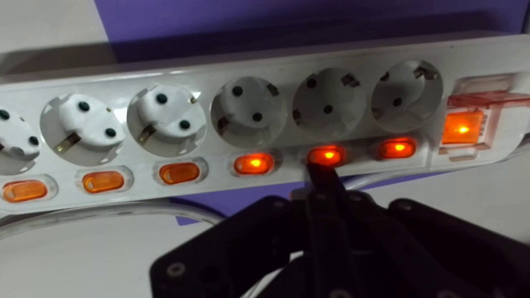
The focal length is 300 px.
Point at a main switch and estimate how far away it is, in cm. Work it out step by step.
Pixel: (463, 128)
Endpoints: (444, 127), (483, 127)
Size in the image = 483 - 444 = 39 px
Real size ≈ 2.2 cm
Depth = focal length · real size / size in the image = 300 · 2.2 / 39 = 16.9 cm
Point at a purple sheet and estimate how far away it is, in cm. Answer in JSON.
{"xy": [290, 17], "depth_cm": 17.5}
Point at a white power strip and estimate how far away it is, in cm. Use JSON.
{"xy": [215, 182], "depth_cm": 17.6}
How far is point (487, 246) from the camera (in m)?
0.098
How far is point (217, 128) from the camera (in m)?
0.163
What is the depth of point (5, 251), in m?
0.225
